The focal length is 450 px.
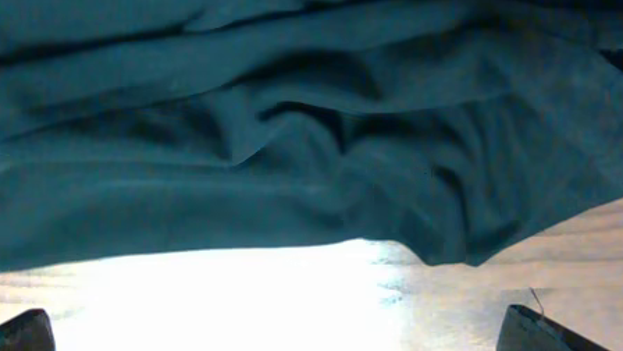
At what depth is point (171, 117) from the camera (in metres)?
0.221

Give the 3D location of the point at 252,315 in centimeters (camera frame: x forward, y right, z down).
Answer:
(27.1, -3.6, 8.5)

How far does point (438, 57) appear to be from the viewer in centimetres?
19.3

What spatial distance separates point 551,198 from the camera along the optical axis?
0.226m

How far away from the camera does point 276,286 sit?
26.5 centimetres

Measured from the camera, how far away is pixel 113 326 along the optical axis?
279 millimetres

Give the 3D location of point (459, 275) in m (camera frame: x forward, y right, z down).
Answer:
(0.257, 0.081, 0.055)

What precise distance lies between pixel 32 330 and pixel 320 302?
0.197 metres

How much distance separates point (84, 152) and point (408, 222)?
0.549ft

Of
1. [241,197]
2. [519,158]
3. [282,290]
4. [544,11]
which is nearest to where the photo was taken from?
[544,11]

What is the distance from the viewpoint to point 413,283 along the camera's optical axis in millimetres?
260

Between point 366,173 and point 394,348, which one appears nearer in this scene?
point 366,173

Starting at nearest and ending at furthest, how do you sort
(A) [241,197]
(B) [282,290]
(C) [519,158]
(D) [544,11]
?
1. (D) [544,11]
2. (C) [519,158]
3. (A) [241,197]
4. (B) [282,290]

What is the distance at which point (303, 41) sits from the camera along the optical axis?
0.213m

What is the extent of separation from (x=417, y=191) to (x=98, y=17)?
0.599 feet

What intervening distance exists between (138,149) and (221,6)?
8.1 centimetres

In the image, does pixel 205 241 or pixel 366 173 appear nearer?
pixel 366 173

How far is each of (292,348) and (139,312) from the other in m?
0.099

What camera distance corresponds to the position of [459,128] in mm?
205

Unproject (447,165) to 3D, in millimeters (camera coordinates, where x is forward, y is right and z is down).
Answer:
(208, 60, -5)

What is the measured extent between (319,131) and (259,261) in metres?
0.097

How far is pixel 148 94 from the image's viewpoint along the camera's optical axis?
8.89 inches
